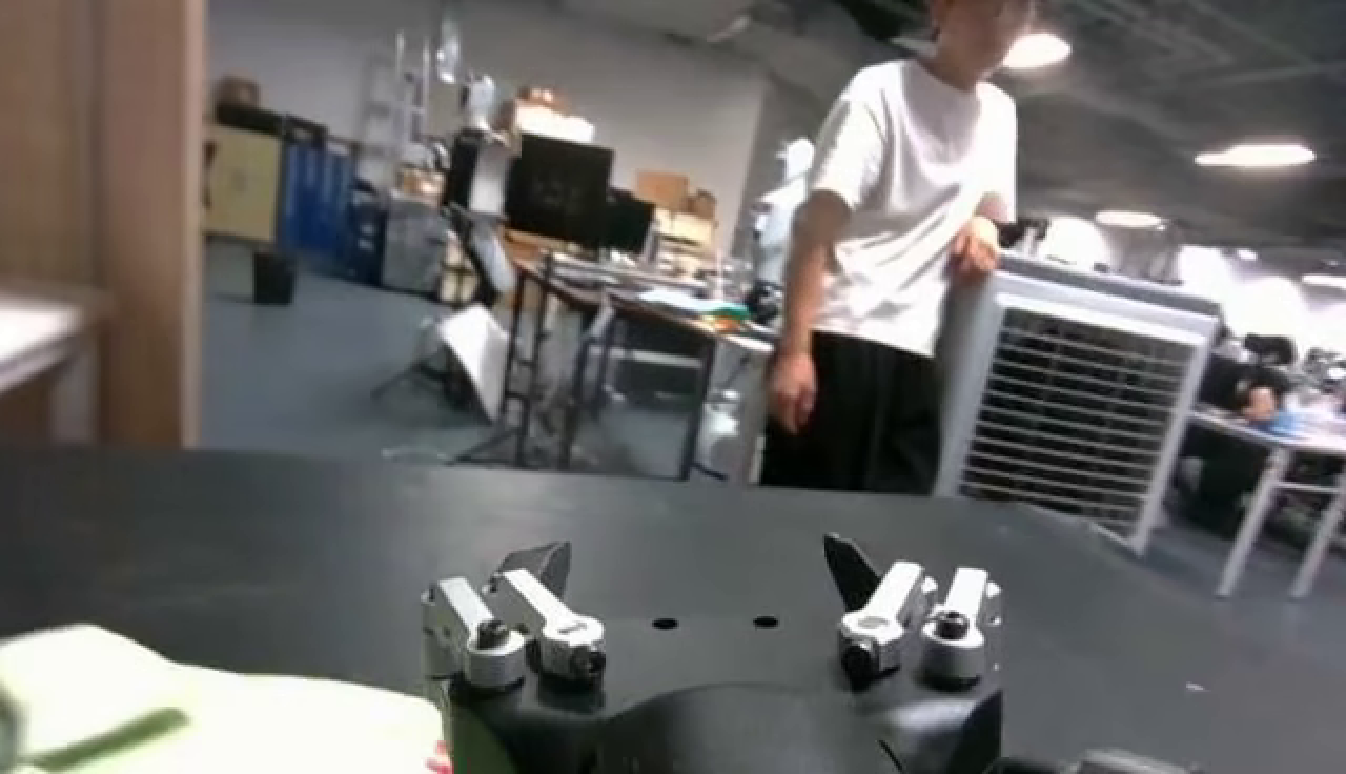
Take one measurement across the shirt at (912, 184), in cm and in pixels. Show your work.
Real size ≈ 49.8 cm
Endpoints: (874, 339), (939, 80)
Size in pixels = √((939 - 874)² + (339 - 80)²) = 267 px
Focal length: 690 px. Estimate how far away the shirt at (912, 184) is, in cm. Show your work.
Depth = focal length · real size / size in pixels = 690 · 49.8 / 267 = 128.7 cm
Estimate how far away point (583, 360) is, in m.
2.336
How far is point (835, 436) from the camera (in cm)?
124.7
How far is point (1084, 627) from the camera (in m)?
0.589
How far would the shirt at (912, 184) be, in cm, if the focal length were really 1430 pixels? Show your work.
Depth = focal length · real size / size in pixels = 1430 · 49.8 / 267 = 266.7 cm
